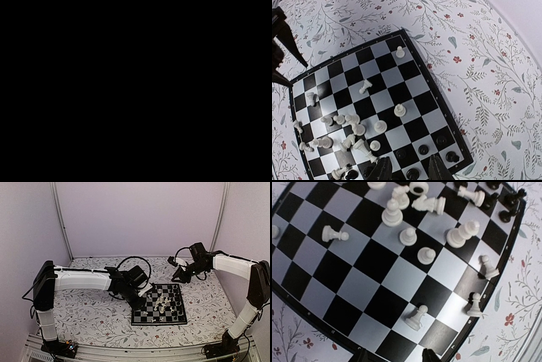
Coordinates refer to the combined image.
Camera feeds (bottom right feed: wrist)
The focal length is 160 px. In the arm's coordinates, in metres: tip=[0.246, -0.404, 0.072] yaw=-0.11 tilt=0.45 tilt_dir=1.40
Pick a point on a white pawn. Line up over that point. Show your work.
White pawn: at (415, 317)
Where the gripper would land: (393, 331)
Offset right in the image ~ 0.021 m
Offset up in the image ~ 0.014 m
Image right, in the arm's axes = (cos(yaw), sin(yaw)) = (cos(-0.11), sin(-0.11)) = (0.994, -0.110)
Image up, in the arm's axes = (-sin(yaw), cos(yaw)) = (0.110, 0.994)
Move = offset right * image right + offset up * image up = 0.021 * (0.994, -0.110) + 0.014 * (0.110, 0.994) = (0.022, 0.012) m
Target = tip + move = (0.246, -0.404) + (0.022, 0.012) = (0.268, -0.392) m
Distance to move = sqrt(0.022**2 + 0.012**2) = 0.025 m
Lined up before the move (within 0.02 m)? 0.025 >= 0.02, so no
